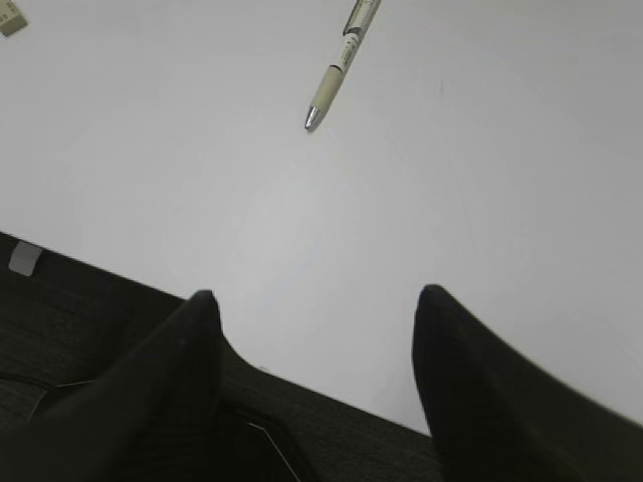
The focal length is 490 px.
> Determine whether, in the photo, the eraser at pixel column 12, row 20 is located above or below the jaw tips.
above
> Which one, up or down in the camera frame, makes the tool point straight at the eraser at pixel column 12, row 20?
up
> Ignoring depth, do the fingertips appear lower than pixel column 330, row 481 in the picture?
no
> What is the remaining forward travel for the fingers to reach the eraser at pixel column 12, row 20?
336 millimetres
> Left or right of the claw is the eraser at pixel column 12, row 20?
left
